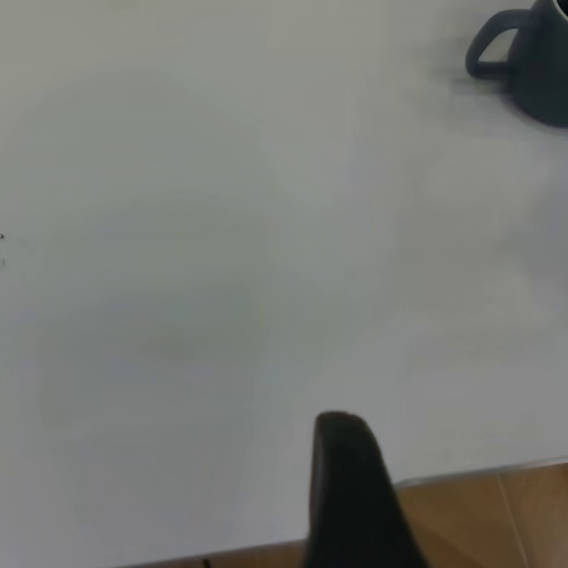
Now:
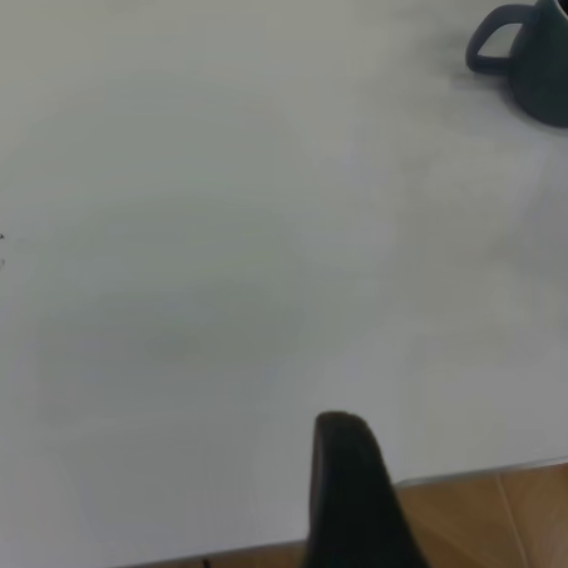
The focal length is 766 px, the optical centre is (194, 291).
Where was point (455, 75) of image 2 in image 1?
[454, 80]
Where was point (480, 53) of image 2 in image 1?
[481, 59]
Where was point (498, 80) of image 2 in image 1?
[498, 84]
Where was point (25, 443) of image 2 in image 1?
[27, 443]
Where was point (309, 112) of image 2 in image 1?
[309, 114]
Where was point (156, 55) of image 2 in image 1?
[157, 58]
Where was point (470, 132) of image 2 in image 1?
[470, 134]
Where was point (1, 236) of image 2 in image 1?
[0, 238]
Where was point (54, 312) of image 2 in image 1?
[56, 313]
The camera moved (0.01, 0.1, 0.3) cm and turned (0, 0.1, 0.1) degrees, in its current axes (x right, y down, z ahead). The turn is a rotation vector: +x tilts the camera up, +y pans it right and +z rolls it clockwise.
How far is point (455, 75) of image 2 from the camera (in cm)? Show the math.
In image 1: (454, 80)
Lens distortion: small
Corrected for the turn = (454, 80) rotated by (0, -0.1, -0.1) degrees = (452, 80)
Disparity in y = 80 - 75 = 5 px, too small to triangulate
Depth by eye ≈ 58.8 cm
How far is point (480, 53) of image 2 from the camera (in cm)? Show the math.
In image 1: (481, 59)
Lens distortion: small
Corrected for the turn = (481, 59) rotated by (0, -0.1, -0.1) degrees = (479, 59)
Disparity in y = 59 - 53 = 6 px, too small to triangulate
Depth by eye ≈ 59.5 cm
